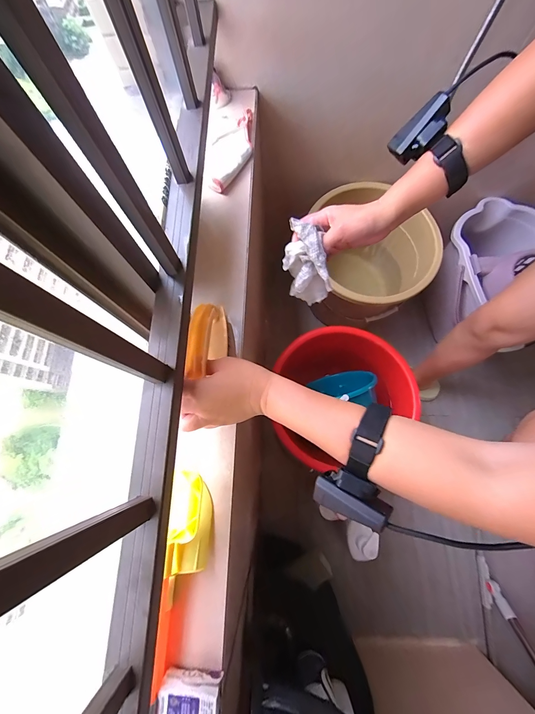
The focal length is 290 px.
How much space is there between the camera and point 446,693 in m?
0.691

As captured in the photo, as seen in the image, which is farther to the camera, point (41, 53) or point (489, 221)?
point (489, 221)

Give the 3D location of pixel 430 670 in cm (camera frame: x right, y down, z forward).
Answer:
(42.9, 82.5, 75.5)

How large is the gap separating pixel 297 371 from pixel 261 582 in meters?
0.498

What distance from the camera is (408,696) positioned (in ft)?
2.226

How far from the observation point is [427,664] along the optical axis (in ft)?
2.541

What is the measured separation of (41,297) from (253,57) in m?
0.717

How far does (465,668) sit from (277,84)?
1.499m

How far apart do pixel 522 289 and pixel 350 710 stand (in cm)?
80.3

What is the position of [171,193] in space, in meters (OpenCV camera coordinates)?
(-0.121, -0.207, 0.364)

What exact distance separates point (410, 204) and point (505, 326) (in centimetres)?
34.4

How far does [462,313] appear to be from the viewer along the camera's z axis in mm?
824

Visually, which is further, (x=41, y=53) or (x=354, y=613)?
(x=354, y=613)

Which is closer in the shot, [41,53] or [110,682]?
[41,53]

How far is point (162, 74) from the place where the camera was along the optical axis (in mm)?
584

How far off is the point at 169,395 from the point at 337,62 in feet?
2.515

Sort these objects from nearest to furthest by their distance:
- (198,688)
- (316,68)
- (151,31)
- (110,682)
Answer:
(110,682)
(198,688)
(151,31)
(316,68)

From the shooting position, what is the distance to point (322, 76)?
61.3cm

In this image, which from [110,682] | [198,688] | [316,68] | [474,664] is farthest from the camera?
[474,664]

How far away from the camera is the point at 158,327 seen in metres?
0.327

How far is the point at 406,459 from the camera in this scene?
0.242 metres

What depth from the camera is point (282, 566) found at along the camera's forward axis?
0.716 meters

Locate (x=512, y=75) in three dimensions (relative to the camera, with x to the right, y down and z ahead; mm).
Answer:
(261, -300, 306)
